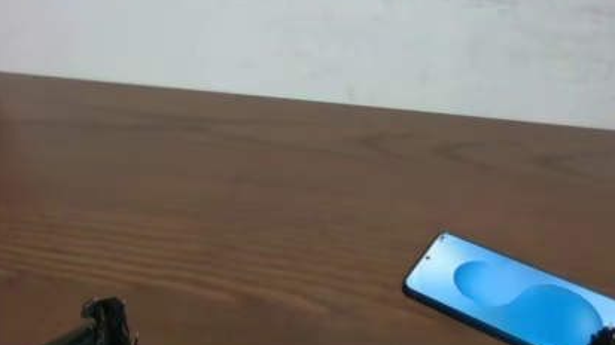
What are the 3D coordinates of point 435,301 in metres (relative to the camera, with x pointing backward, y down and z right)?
(-0.317, 0.087, 0.086)

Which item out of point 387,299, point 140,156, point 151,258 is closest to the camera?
point 387,299

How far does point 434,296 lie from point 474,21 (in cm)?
34.6

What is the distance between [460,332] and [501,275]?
0.062 m

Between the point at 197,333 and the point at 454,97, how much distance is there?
1.368ft

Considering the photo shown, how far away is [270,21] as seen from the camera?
571 millimetres

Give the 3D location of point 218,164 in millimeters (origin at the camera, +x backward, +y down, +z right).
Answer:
(-476, -8, -84)

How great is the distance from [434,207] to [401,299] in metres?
0.119

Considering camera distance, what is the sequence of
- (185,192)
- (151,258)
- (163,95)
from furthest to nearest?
1. (163,95)
2. (185,192)
3. (151,258)

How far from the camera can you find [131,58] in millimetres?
623

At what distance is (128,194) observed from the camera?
16.94 inches

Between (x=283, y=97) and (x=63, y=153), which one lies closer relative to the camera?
(x=63, y=153)

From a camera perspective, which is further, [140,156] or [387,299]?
[140,156]

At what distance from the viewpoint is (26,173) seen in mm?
456

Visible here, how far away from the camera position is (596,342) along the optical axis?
0.088 metres

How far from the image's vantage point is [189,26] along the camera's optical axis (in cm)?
59.1

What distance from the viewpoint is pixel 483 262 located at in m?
0.348

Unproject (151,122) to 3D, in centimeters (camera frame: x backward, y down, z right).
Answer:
(-54.9, -5.4, -16.9)

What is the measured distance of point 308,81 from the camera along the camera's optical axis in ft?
1.967

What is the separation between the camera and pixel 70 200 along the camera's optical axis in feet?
1.380

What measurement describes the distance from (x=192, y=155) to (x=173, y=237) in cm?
12.7

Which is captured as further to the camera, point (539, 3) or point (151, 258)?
point (539, 3)

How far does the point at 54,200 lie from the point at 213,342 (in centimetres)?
21.2
